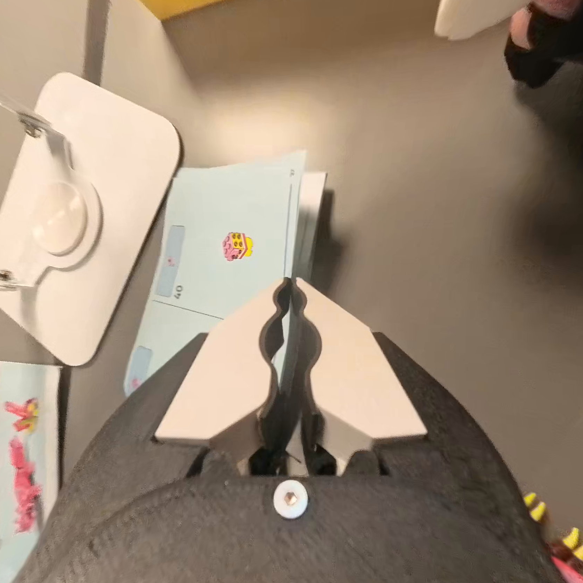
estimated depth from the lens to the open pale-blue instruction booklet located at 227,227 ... 202mm
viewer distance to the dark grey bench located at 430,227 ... 173mm
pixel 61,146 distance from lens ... 254mm
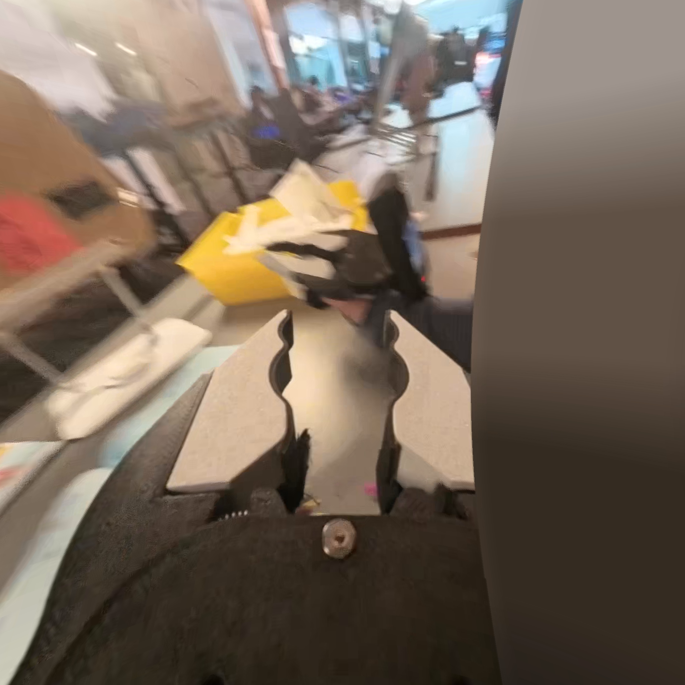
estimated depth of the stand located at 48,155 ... 374mm
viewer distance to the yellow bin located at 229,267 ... 472mm
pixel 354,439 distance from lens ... 271mm
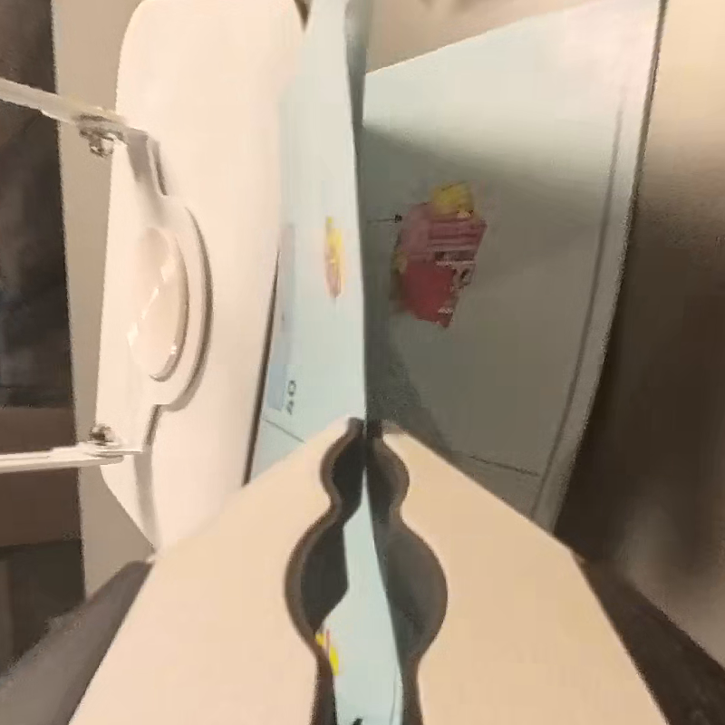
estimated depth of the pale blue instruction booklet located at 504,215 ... 176mm
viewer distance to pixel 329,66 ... 147mm
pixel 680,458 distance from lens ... 138mm
